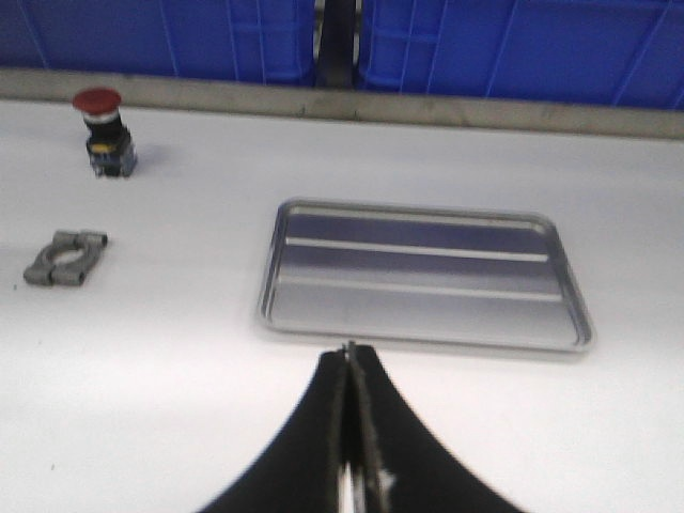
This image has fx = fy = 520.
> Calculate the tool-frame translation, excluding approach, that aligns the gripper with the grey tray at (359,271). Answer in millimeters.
11 mm to the right / 92 mm down
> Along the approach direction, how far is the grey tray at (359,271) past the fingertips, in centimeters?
28 cm
